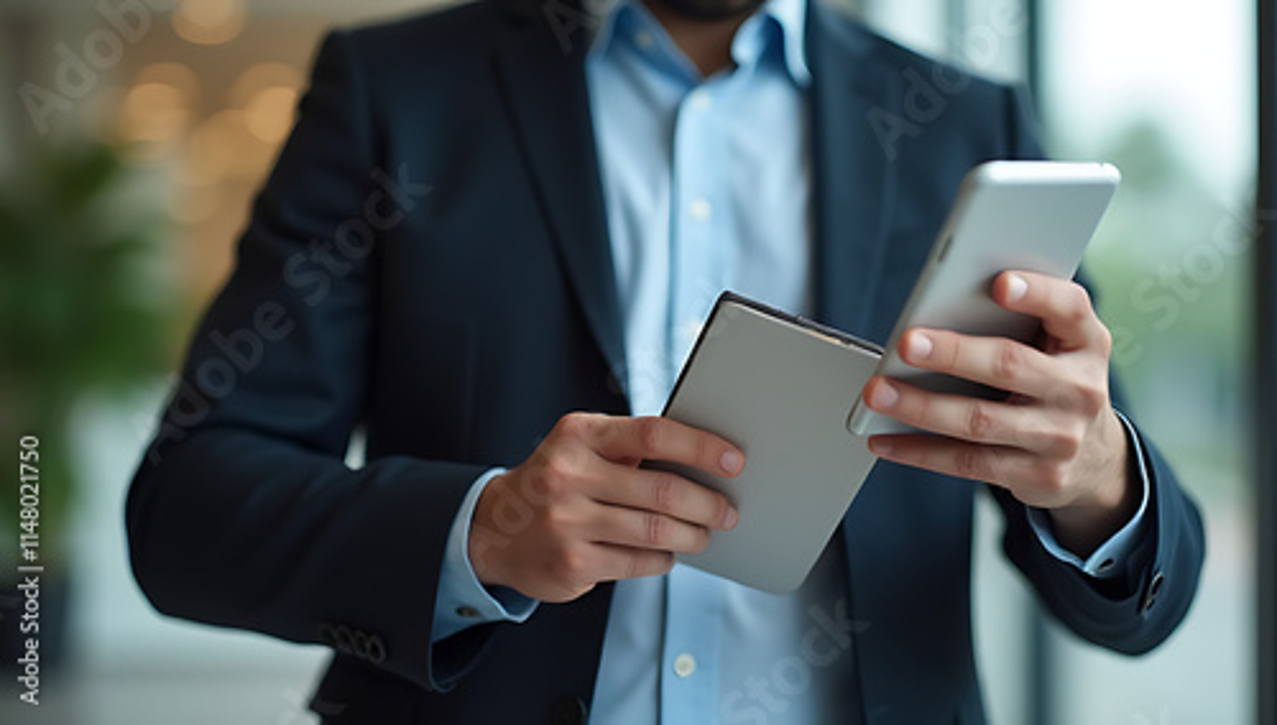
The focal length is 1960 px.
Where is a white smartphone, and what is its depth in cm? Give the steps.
Location: (989, 248)
Endpoints: (854, 432), (1076, 164)
Apparent span = sqrt((1076 - 854)^2 + (432 - 164)^2) = 348 px
True span ≈ 16.4 cm
Distance from the camera = focal length * true span / apparent span = 1960 * 16.4 / 348 = 92.4 cm
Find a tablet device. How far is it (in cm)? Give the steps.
Location: (775, 435)
Endpoints: (772, 310), (780, 590)
Apparent span = sqrt((780 - 772)^2 + (590 - 310)^2) = 280 px
True span ≈ 14.6 cm
Distance from the camera = focal length * true span / apparent span = 1960 * 14.6 / 280 = 102.2 cm
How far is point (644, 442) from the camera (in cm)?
100.1
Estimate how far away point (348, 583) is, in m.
1.11
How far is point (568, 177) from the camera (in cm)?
119.9
